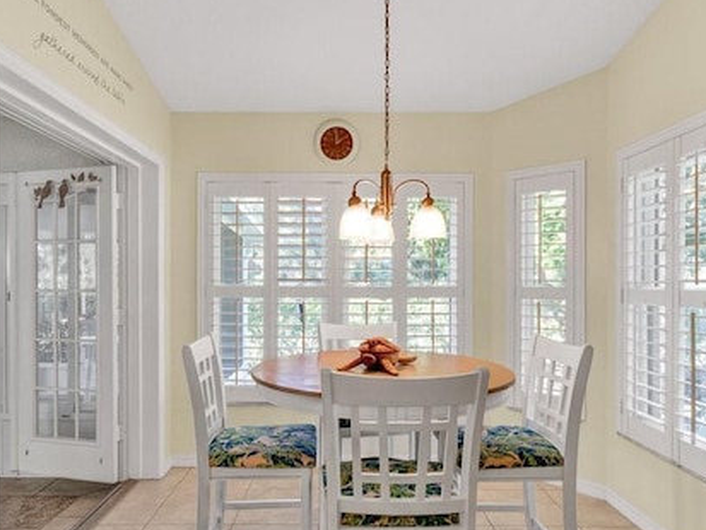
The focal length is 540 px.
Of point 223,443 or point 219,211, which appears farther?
point 219,211

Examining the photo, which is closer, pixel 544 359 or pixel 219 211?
pixel 544 359

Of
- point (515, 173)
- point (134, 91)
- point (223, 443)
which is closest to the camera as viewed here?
point (223, 443)

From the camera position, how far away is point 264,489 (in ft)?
10.7

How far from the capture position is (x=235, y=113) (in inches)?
145

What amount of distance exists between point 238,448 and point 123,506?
1.34 meters

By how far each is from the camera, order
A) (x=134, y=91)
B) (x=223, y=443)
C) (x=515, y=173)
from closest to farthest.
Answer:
(x=223, y=443) < (x=134, y=91) < (x=515, y=173)

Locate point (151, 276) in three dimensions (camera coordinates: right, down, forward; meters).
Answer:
(-1.27, 0.07, 3.37)

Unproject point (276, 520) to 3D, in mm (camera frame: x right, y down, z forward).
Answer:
(-411, 1359, 2822)

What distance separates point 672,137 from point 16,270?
3.77 m

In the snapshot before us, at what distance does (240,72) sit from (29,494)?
2.79 meters

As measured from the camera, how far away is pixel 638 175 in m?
2.93

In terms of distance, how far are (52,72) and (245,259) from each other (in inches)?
68.0

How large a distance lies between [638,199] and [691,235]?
46 cm

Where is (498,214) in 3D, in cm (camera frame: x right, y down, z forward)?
(96, -33, 369)

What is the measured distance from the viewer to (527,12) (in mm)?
2821

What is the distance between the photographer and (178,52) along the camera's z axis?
121 inches

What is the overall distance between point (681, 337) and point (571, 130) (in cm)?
142

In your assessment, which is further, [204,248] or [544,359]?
[204,248]

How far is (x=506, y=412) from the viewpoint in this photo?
3.59 m

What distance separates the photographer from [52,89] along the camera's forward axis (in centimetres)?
213

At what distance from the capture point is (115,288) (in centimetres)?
328

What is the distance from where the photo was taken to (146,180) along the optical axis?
3407mm
